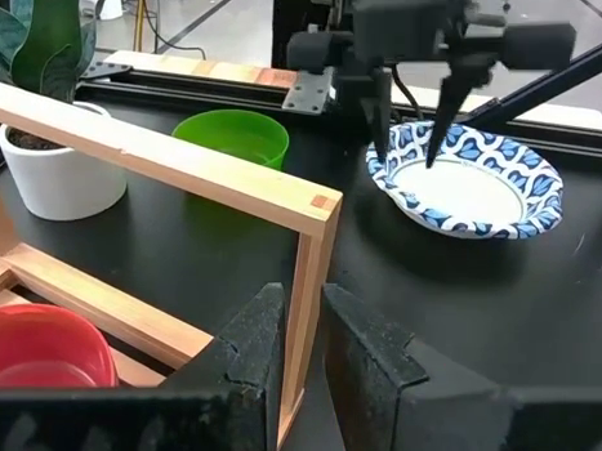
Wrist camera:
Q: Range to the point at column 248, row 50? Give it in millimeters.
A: Looks like 2795 mm.
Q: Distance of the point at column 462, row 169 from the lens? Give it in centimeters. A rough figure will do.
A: The camera is 48 cm from the point at column 462, row 169.
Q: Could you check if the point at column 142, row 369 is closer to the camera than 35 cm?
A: yes
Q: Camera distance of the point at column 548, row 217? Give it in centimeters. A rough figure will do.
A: Maybe 37 cm.
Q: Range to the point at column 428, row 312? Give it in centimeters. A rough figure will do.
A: Estimated at 33 cm.
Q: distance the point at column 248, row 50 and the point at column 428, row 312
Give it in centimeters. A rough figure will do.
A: Roughly 280 cm.
